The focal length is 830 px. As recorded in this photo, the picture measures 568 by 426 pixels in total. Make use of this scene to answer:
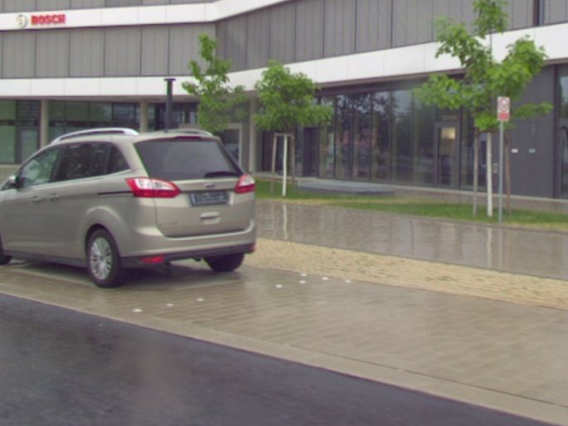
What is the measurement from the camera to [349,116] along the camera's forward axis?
3868 centimetres

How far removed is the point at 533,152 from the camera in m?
28.0

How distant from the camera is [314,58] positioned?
39.0 metres

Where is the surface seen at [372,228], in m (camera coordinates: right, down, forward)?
(1.65, 0.27, 15.29)

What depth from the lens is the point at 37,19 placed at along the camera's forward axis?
5382cm

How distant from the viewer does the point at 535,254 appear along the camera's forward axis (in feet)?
37.0

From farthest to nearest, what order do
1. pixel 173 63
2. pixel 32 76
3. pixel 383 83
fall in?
pixel 32 76 → pixel 173 63 → pixel 383 83

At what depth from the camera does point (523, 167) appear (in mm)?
28530

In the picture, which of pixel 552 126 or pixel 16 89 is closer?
pixel 552 126

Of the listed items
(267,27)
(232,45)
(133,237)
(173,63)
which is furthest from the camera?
(173,63)

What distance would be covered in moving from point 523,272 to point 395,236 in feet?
14.0

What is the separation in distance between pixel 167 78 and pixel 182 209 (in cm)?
4228

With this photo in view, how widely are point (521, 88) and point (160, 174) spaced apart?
1162 cm

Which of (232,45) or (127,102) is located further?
(127,102)

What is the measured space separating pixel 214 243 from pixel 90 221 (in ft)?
4.42

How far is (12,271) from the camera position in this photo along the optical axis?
10.4 meters

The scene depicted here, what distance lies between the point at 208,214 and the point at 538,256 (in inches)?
187

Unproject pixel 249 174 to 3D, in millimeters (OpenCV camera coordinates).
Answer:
(-387, -435, 9568)

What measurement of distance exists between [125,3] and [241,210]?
44828 millimetres

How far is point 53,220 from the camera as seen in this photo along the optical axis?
9827 millimetres

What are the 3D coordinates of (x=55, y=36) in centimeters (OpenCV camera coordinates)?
(-1455, -1104, 5378)

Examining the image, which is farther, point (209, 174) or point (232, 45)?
point (232, 45)

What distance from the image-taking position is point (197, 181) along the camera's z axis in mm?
8883
